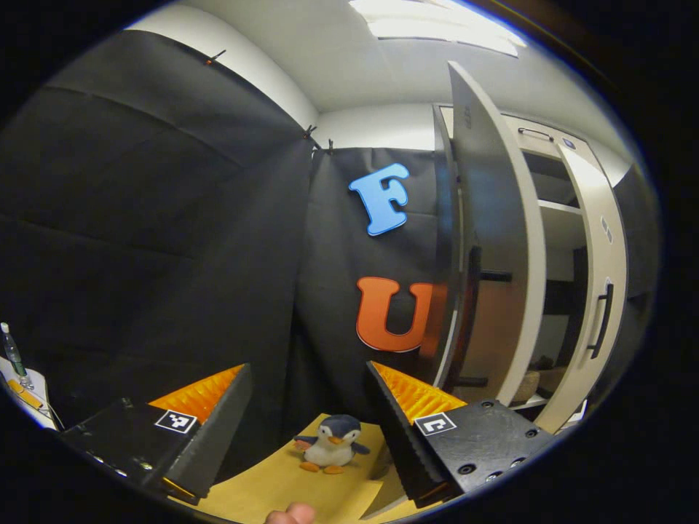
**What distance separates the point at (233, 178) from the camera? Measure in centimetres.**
63.7 cm

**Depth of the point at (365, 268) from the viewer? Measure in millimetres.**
984 mm

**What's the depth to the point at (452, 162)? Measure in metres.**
0.421 m

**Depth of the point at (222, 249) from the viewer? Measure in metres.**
0.609 m

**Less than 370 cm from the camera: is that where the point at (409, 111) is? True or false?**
true

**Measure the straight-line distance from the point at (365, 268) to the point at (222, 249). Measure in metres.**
0.581 m

